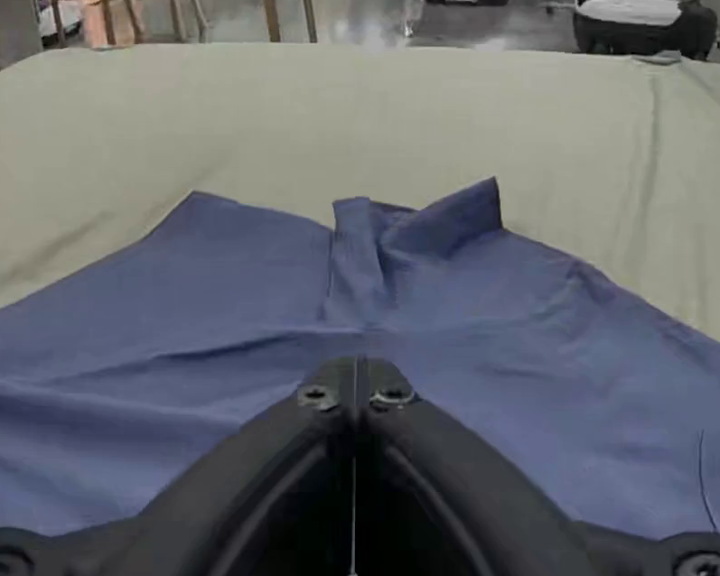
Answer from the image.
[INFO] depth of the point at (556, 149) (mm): 561
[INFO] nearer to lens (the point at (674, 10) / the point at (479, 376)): point at (479, 376)
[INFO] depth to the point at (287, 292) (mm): 391
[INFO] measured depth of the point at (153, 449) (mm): 285
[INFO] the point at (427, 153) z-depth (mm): 572
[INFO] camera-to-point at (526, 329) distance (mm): 345
